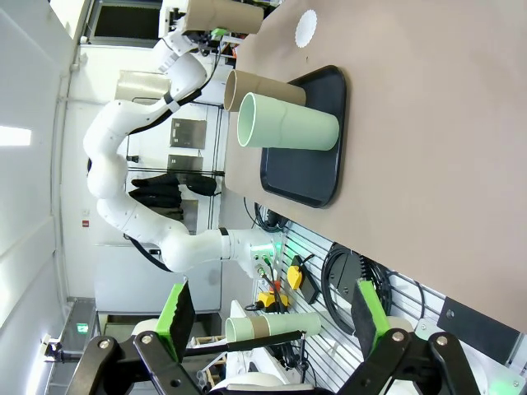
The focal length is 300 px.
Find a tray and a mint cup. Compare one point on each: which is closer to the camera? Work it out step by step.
Tray: at (302, 176), depth ≈ 61.0 cm
Mint cup: at (272, 123), depth ≈ 43.5 cm
Compare the depths: 43.5 < 61.0
Closer to the camera: mint cup
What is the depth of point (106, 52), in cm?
360.4
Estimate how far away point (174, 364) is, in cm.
8.4
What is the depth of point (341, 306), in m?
0.703
